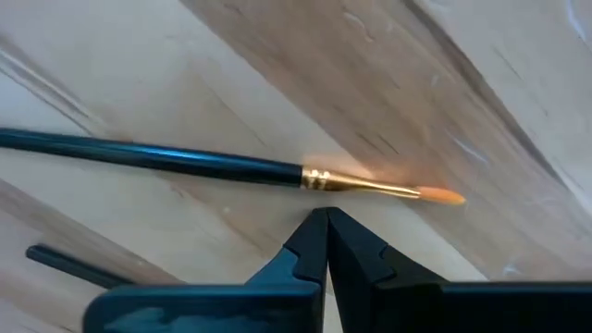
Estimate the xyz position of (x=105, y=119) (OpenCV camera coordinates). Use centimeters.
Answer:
(-6.4, -1.5, 9.7)

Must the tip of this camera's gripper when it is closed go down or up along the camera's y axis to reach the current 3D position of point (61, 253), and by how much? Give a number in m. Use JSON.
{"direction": "down", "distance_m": 0.018}

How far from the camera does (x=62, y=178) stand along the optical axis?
10.7cm

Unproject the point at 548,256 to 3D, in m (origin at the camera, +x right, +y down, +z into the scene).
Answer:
(0.106, 0.039, 0.127)

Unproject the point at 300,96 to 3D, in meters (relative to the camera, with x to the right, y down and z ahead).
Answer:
(0.000, -0.022, 0.095)

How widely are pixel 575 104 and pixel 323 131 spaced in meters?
0.08

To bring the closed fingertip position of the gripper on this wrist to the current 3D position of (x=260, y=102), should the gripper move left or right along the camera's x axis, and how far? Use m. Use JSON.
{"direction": "left", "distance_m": 0.024}

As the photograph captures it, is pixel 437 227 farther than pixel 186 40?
Yes

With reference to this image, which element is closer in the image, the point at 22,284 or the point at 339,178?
the point at 339,178

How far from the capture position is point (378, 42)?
8.8cm

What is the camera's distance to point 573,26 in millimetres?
87

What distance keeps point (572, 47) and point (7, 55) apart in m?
0.17

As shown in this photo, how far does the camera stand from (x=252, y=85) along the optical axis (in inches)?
3.66

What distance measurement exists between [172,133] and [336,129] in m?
0.06

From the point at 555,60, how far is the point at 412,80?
44 mm

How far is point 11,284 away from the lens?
0.426ft

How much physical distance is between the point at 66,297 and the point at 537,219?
0.21m

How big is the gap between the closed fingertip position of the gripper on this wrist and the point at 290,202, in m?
0.02

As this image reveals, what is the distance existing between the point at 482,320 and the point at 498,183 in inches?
3.61

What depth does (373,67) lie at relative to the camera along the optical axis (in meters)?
0.09

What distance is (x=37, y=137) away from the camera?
0.10 m

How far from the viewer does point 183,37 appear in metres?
0.09

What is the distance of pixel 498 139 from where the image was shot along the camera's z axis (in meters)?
0.10

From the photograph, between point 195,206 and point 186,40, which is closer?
point 186,40

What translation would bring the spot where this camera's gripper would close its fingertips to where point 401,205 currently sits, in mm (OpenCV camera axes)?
(28, -3, 4)
